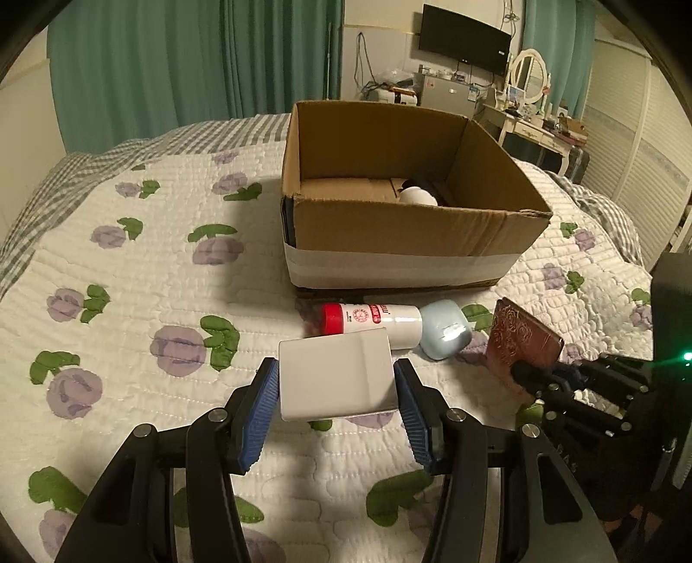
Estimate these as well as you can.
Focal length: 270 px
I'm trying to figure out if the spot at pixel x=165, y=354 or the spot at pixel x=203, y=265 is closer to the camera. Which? The spot at pixel x=165, y=354, I think.
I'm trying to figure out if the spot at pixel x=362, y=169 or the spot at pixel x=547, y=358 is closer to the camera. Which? The spot at pixel x=547, y=358, I think.
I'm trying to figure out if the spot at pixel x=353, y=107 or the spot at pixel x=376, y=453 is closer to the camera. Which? The spot at pixel x=376, y=453, I think.
